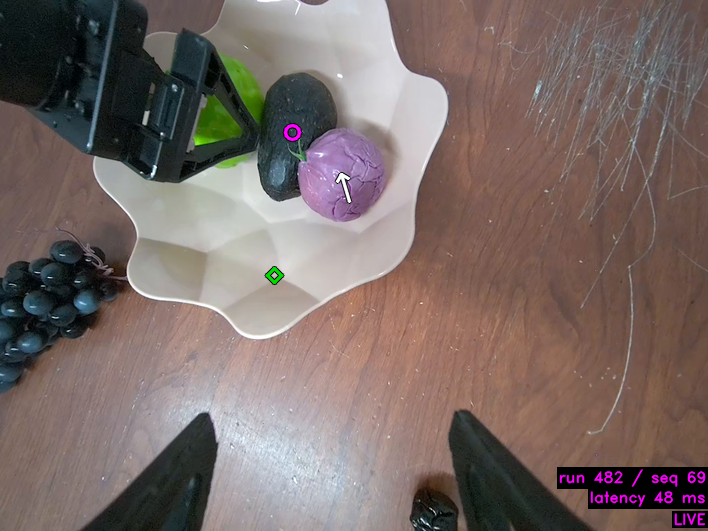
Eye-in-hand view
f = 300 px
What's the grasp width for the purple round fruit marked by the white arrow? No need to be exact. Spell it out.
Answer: Sixty millimetres.
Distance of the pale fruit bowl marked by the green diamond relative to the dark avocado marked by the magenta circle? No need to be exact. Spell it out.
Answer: One hundred one millimetres.
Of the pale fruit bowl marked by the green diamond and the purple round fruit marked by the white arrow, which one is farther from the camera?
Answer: The pale fruit bowl.
